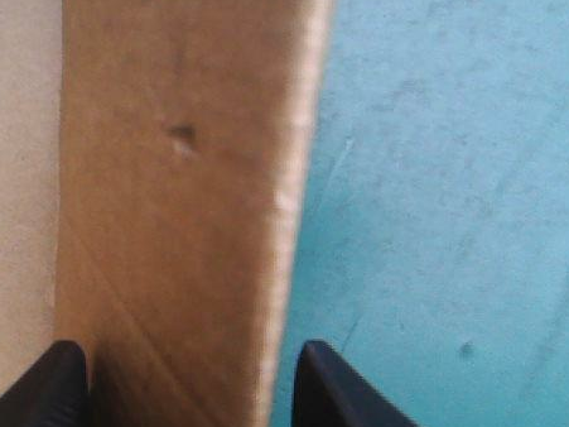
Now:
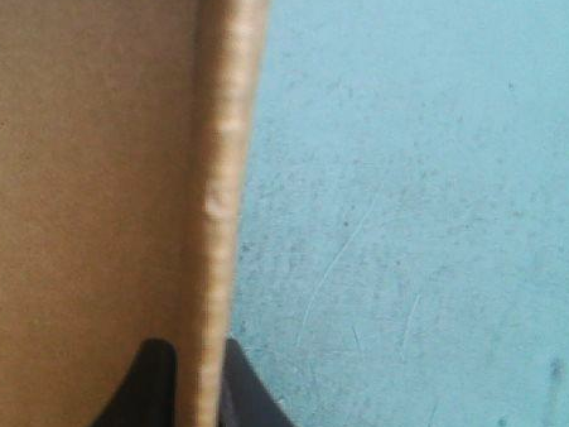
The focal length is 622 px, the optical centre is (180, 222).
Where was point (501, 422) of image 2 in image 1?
[466, 349]
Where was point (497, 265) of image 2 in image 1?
[510, 76]
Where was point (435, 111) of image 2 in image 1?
out of view
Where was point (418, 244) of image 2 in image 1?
[356, 38]
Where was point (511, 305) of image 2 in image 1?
[523, 152]
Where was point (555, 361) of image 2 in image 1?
out of view
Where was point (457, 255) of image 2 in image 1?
[432, 58]
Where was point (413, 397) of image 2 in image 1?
[318, 311]
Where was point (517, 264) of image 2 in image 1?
[552, 72]
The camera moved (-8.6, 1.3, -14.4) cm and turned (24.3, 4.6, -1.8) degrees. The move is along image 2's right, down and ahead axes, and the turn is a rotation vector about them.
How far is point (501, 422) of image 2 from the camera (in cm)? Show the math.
Match in image 1: (466, 349)
Lens distortion: small
Without the rotation = (466, 349) rotated by (-24.3, -4.6, 1.8) degrees = (449, 670)
Shift in y = 670 - 422 = 248 px
Pixels from centre = 670 - 222 = 448 px
Depth = (focal length * move down - pixels from centre * move ahead) / shift = (622 * 1.3 - 448 * (-14.4)) / 248 = (808.6 - (-6451.2)) / 248 = 7259.8 / 248 = 29.3 cm
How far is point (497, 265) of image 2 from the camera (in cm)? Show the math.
Match in image 1: (510, 76)
Lens distortion: small
Without the rotation = (510, 76) rotated by (-24.3, -4.6, 1.8) degrees = (447, 354)
Shift in y = 354 - 265 = 89 px
Pixels from centre = 354 - 222 = 132 px
Depth = (focal length * move down - pixels from centre * move ahead) / shift = (622 * 1.3 - 132 * (-14.4)) / 89 = (808.6 - (-1900.8)) / 89 = 2709.4 / 89 = 30.4 cm
